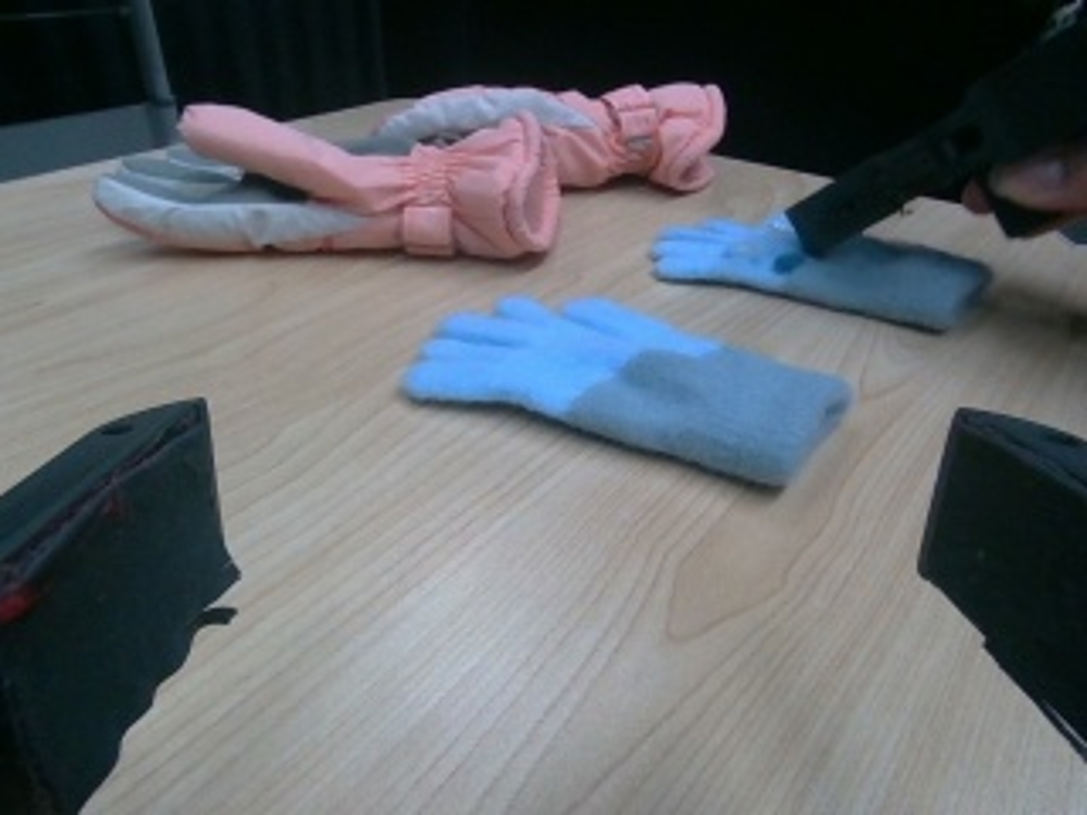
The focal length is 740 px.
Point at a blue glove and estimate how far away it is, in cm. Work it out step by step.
Position in the image: (891, 280)
Endpoints: (662, 238), (979, 297)
Size in the image = √((979 - 662)² + (297 - 238)²) = 322 px
Physical size ≈ 13.2 cm
Depth = focal length · physical size / size in the image = 740 · 13.2 / 322 = 30.3 cm
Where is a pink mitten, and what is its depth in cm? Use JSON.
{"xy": [640, 130], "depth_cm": 40.3}
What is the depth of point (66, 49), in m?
0.851
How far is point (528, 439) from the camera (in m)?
0.224
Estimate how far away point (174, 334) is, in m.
0.279
